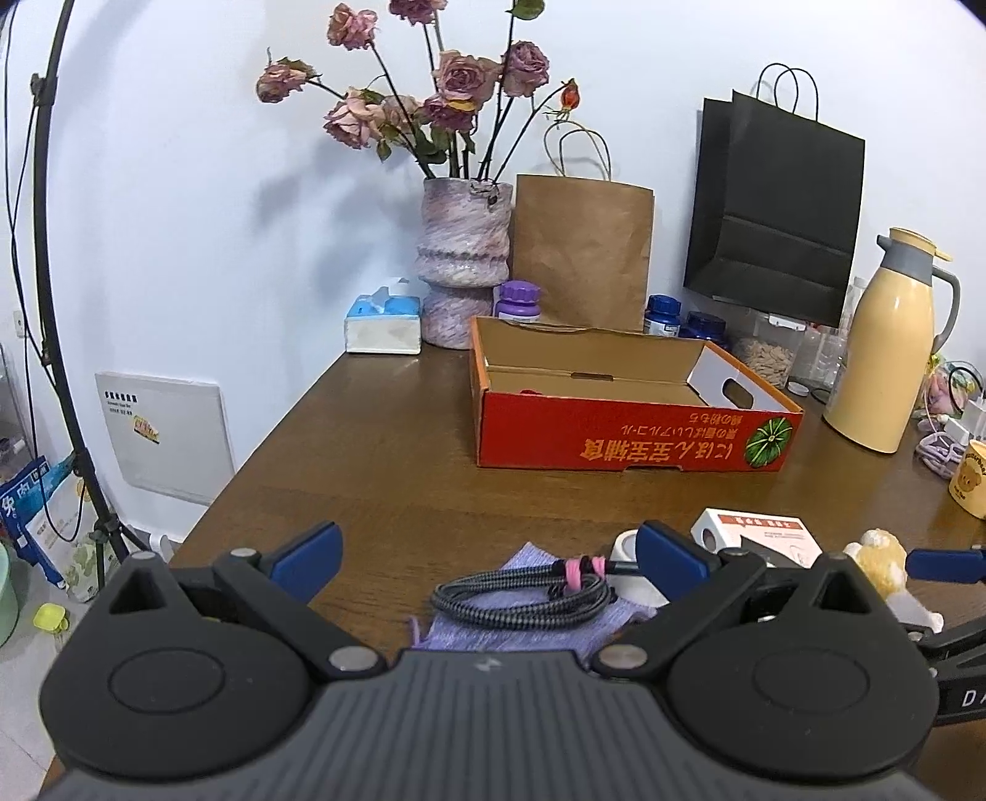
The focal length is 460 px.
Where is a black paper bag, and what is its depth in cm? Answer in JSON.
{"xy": [778, 185], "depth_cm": 51.5}
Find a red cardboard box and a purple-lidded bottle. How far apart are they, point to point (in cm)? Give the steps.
Red cardboard box: at (570, 382), depth ~ 57.0 cm
Purple-lidded bottle: at (518, 296), depth ~ 60.0 cm
Gap across the image ~ 13.3 cm
Depth gap = 60.0 - 57.0 = 3.0 cm
Straight-line distance = sqrt(gap across the image**2 + depth gap**2) = sqrt(13.3**2 + 3.0**2) = 13.6 cm
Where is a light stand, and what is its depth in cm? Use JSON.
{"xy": [108, 529], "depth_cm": 54.8}
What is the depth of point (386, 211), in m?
0.67
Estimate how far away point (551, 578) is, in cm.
24.1
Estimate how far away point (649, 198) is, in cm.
58.7
